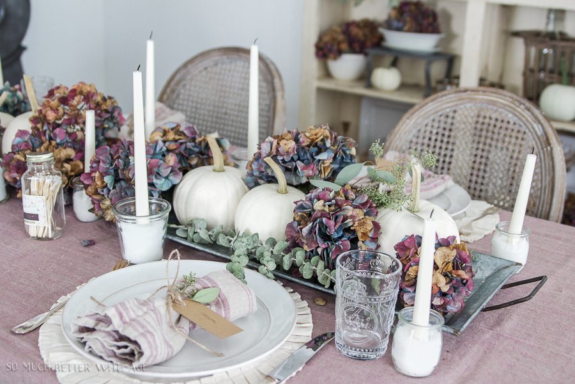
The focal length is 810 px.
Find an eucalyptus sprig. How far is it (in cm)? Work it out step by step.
Pixel: (256, 252)
Edges: (168, 225), (334, 276)
Apparent size = √((334 − 168)² + (276 − 225)²) = 174 px
Actual size ≈ 22.8 cm
Distance from the camera = focal length × actual size / apparent size = 810 × 22.8 / 174 = 106.1 cm
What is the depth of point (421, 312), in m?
0.869
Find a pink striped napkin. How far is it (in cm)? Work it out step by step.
Pixel: (152, 323)
Edges: (85, 344), (254, 294)
Apparent size = √((254 − 85)² + (344 − 294)²) = 176 px
Actual size ≈ 19.1 cm
Distance from the camera = focal length × actual size / apparent size = 810 × 19.1 / 176 = 87.9 cm
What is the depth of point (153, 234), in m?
1.090
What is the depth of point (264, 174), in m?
1.163
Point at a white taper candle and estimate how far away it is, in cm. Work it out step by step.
Pixel: (139, 150)
Edges: (137, 70), (142, 215)
Apparent size = √((142 − 137)² + (215 − 70)²) = 145 px
Actual size ≈ 19.0 cm
Distance from the camera = focal length × actual size / apparent size = 810 × 19.0 / 145 = 106.1 cm
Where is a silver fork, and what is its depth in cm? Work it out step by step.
Pixel: (46, 315)
Edges: (15, 333), (129, 261)
Apparent size = √((129 − 15)² + (333 − 261)²) = 135 px
Actual size ≈ 15.9 cm
Distance from the camera = focal length × actual size / apparent size = 810 × 15.9 / 135 = 95.4 cm
